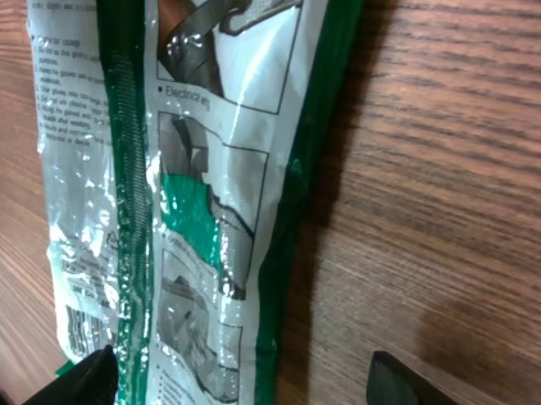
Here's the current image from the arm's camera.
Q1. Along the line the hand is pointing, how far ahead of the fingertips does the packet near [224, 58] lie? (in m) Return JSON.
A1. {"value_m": 0.03}

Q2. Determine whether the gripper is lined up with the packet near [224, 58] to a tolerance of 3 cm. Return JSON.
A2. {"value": false}

